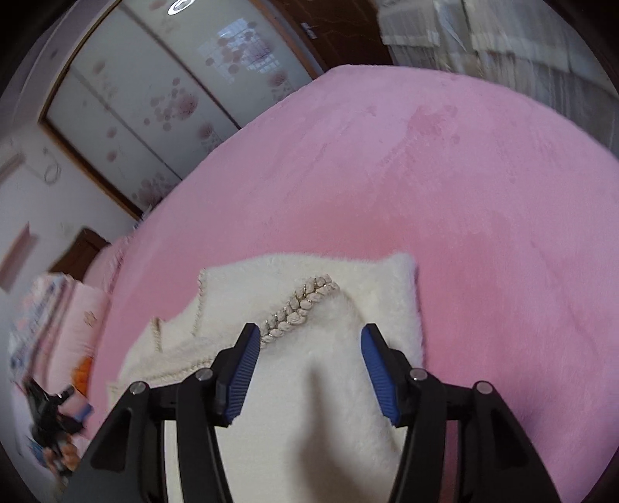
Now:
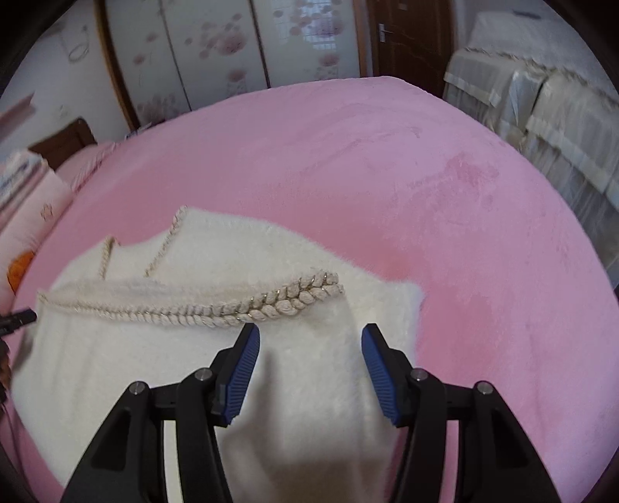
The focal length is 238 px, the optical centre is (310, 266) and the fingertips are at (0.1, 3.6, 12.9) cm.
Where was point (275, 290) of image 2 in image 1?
[282, 308]
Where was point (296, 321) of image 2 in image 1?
[307, 326]
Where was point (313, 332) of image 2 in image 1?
[325, 329]
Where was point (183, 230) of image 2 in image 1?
[209, 289]
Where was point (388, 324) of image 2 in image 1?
[385, 300]
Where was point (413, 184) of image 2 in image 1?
[382, 161]
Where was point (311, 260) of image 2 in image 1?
[313, 270]
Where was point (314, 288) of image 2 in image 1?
[308, 294]
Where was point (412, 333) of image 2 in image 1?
[409, 299]
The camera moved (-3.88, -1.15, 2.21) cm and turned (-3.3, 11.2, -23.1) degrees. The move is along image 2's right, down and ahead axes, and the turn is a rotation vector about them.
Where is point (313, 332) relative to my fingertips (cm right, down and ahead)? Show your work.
Same point in image 1: (325, 329)
Lens distortion: small
Without the rotation = (325, 329) rotated by (3.3, -11.2, 23.1) degrees = (256, 307)
Disparity in x = 256 - 313 = -57 px
Pixels from centre = 256 - 310 = -54 px
Depth = (focal length * move right - pixels from centre * move ahead) / disparity = (238 * (-3.88) - (-54) * 2.21) / (-57) = (-923.44 - (-119.34)) / (-57) = -804.1 / (-57) = 14.1 cm
Right of the camera = (x - centre x) * depth / focal length = (313 - 310) * 14.1 / 238 = 0.2 cm
Down from the camera = (y - centre y) * depth / focal length = (332 - 266) * 14.1 / 238 = 3.9 cm
From the fingertips = (right, down, depth) - fingertips = (0.2, 3.9, 14.1) - (0.1, 3.6, 12.9) = (0.1, 0.3, 1.2) cm
Between the fingers? maybe
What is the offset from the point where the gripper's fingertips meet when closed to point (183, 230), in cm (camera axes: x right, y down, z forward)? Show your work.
Same point in image 1: (209, 289)
Lens distortion: too large to triangulate
Depth by eye ~ 23.3 cm
Right of the camera ~ -14.0 cm
Down from the camera ~ -4.0 cm
From the fingertips = (right, down, depth) - fingertips = (-14.0, -4.0, 23.3) - (0.1, 3.6, 12.9) = (-14.1, -7.6, 10.4) cm
Between the fingers? no
